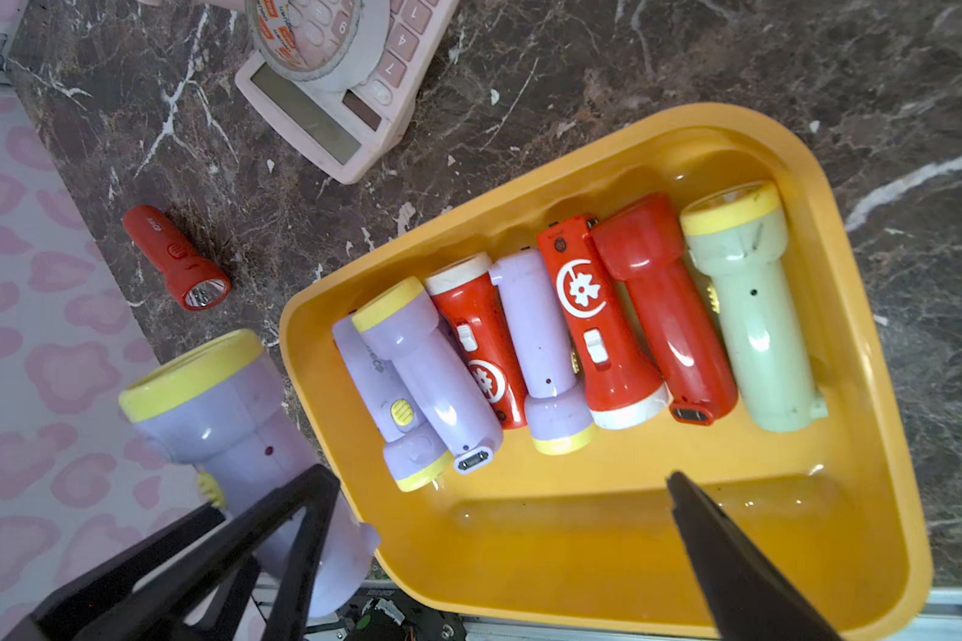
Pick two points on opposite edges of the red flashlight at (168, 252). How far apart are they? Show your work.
Actual size ≈ 13.7 cm
Edges: (129, 210), (216, 304)
Size in the image = √((216 − 129)² + (304 − 210)²) = 128 px
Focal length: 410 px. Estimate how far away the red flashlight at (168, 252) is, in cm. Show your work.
Distance = focal length × actual size ÷ size in the image = 410 × 13.7 ÷ 128 = 43.9 cm
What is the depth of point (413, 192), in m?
0.308
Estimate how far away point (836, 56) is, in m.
0.215
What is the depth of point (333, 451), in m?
0.317
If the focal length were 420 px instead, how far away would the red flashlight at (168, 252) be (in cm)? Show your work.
Distance = focal length × actual size ÷ size in the image = 420 × 13.7 ÷ 128 = 45.0 cm
